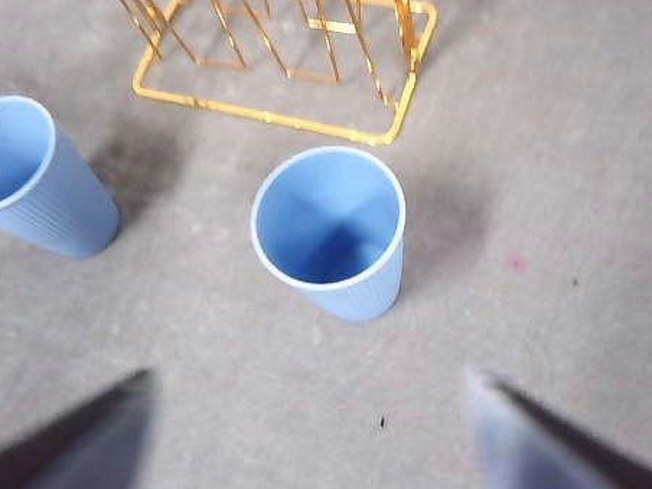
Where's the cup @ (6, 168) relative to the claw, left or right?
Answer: left
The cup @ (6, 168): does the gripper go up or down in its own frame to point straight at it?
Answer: down
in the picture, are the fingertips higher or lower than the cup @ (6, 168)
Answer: lower
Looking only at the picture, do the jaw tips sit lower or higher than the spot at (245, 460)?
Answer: higher
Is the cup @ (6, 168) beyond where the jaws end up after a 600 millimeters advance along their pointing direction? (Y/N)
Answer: N
